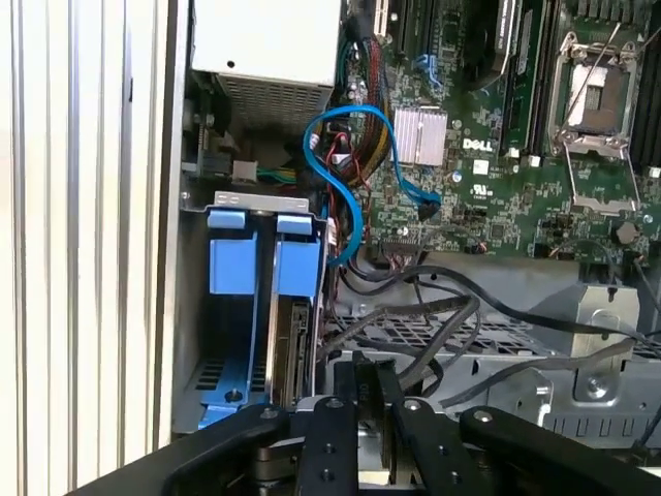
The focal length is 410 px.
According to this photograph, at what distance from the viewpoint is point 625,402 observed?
29.8 cm

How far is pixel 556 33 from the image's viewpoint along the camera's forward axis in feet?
1.10

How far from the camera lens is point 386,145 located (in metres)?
0.27

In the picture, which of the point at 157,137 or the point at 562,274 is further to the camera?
the point at 562,274

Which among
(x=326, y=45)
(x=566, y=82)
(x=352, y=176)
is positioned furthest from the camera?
(x=566, y=82)

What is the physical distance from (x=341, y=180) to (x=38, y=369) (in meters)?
0.29

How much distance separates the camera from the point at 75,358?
1.080ft

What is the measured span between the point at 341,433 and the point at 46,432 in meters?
0.35

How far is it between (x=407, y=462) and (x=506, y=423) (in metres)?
0.03

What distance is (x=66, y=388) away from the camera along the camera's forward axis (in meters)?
0.33

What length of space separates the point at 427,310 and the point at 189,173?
23.8 centimetres

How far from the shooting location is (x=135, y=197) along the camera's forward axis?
32.5cm

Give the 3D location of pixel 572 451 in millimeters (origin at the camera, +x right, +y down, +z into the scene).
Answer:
(50, 41, 83)

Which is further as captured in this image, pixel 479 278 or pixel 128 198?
pixel 479 278

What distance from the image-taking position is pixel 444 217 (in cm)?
34.6

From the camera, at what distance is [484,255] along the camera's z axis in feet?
1.19

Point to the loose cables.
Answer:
[454, 311]

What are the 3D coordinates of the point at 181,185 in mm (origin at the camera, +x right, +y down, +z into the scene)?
(-65, -30, 177)
